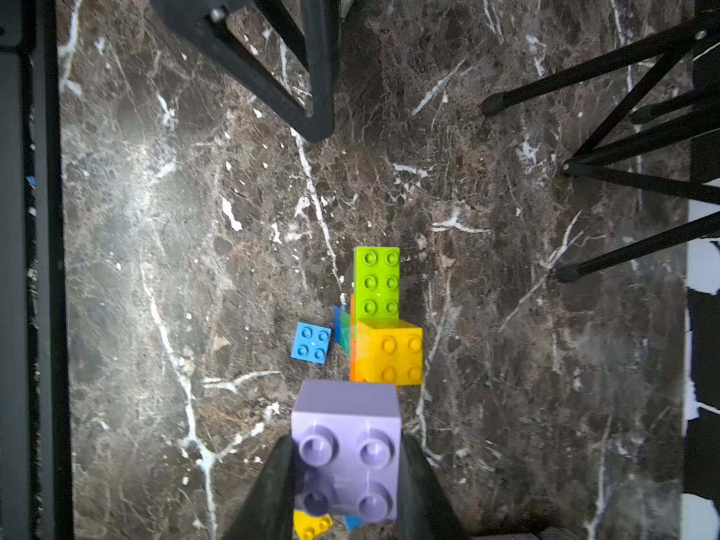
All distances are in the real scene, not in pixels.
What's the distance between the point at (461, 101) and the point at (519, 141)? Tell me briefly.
The distance is about 8.1 centimetres.
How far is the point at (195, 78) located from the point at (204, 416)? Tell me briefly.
Close to 29.4 centimetres.
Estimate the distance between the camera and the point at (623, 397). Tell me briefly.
Roughly 40.2 centimetres.
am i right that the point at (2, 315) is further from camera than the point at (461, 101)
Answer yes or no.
no
